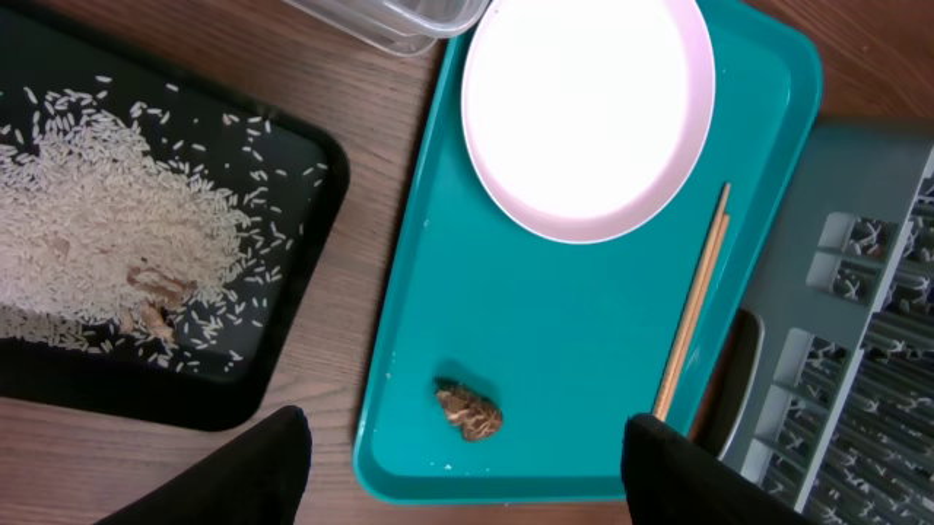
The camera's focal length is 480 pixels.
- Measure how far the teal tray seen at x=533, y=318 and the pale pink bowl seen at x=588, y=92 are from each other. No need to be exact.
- 17 cm.
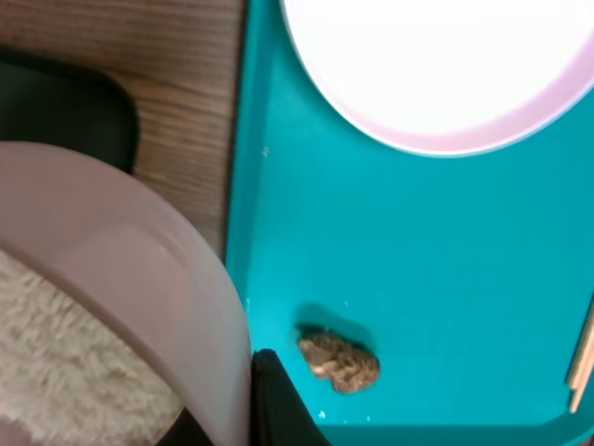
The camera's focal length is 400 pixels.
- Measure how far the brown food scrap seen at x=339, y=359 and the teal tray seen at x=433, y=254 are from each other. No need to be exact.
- 9 cm.
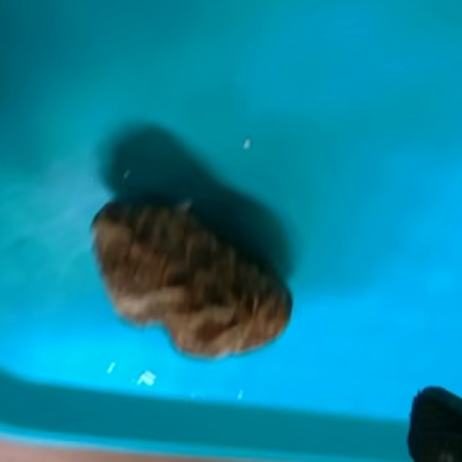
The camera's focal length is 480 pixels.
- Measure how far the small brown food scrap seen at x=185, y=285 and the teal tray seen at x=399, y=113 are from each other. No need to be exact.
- 7 cm.
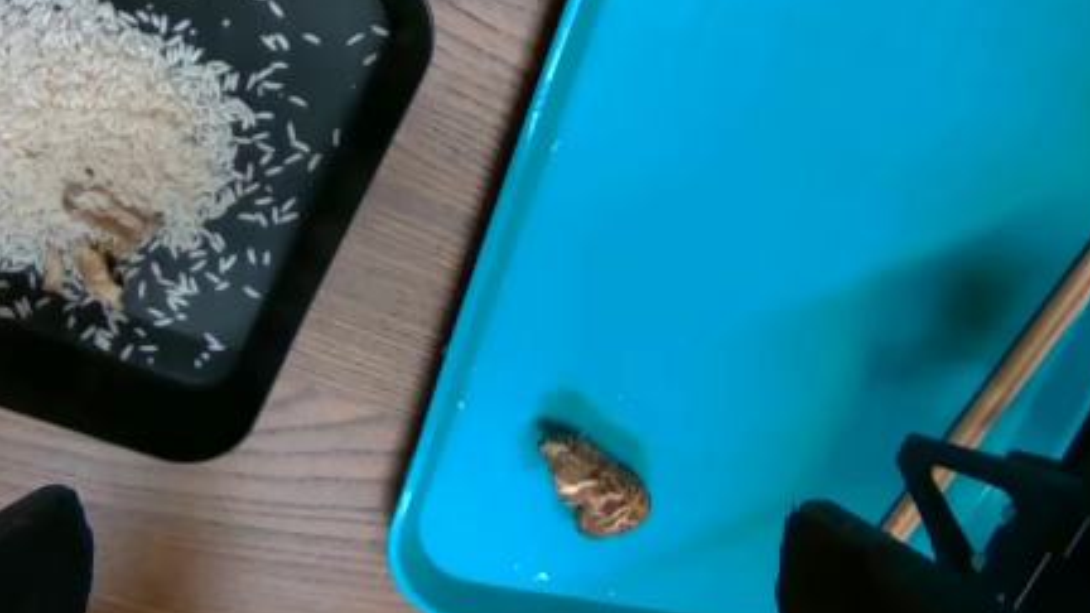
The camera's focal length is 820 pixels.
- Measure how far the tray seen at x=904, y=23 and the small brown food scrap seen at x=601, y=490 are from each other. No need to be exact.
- 22 cm.
